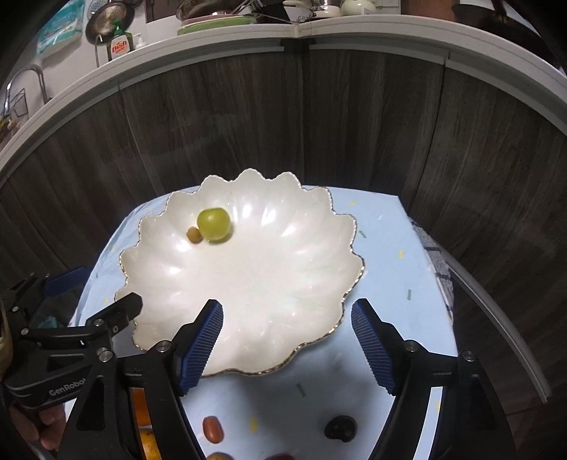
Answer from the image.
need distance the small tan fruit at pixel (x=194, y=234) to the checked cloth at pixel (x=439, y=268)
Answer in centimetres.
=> 35.8 cm or so.
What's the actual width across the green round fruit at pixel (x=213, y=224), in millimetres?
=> Roughly 45 mm.
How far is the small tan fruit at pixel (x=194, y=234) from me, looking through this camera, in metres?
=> It's roughly 0.297 m from the lens.
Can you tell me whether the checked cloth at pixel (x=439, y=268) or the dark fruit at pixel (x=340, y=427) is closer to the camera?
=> Going with the dark fruit.
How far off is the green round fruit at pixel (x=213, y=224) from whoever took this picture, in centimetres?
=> Estimated at 27.9 cm.
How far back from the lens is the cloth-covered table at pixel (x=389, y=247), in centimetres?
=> Close to 28.4 cm.
